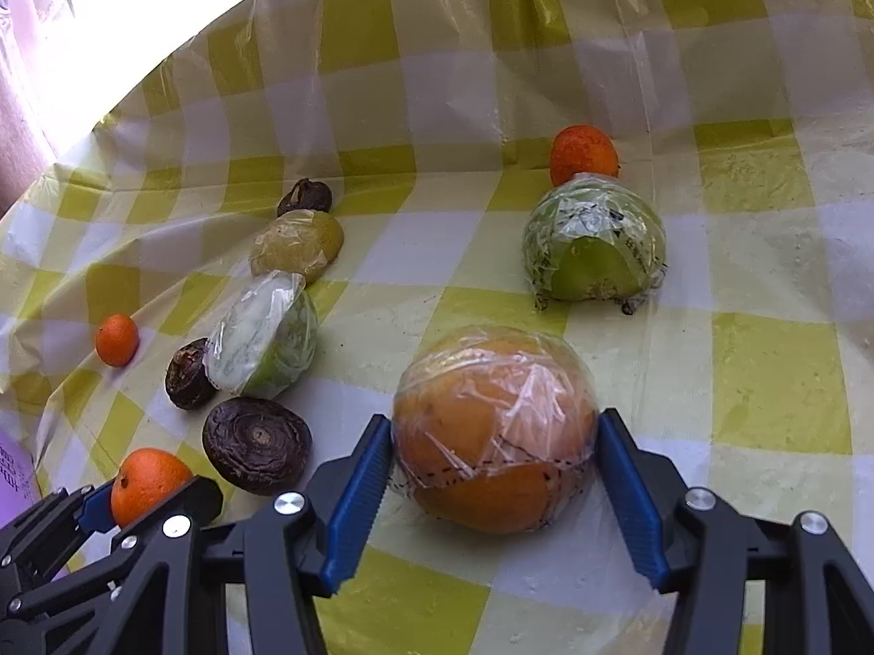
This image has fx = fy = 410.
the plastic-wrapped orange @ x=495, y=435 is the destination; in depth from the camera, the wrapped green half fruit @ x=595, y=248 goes closer
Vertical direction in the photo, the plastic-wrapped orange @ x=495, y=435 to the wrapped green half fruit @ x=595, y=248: up.
